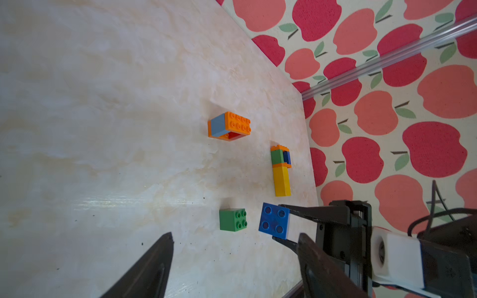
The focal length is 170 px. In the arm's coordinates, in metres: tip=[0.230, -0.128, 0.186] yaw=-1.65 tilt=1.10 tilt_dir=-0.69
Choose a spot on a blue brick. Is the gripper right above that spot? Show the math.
Blue brick: at (274, 220)
Spot straight below the gripper: (128, 224)
Gap right in the picture: about 0.103 m
Gap up in the picture: about 0.005 m
Picture right, in the arm's axes = (cos(yaw), sin(yaw)) = (cos(-1.65), sin(-1.65)) = (-0.079, -0.997)
Picture up, in the arm's axes = (-sin(yaw), cos(yaw)) = (0.997, -0.079)
Move = gap right * picture right + gap up * picture up = 0.103 * (-0.079, -0.997) + 0.005 * (0.997, -0.079) = (-0.003, -0.103) m
Target = tip + move = (0.230, -0.128) + (-0.003, -0.103) = (0.227, -0.231) m
Distance to move = sqrt((-0.003)^2 + (-0.103)^2) = 0.103 m
Lined up (within 0.02 m)? 0.103 >= 0.02, so no
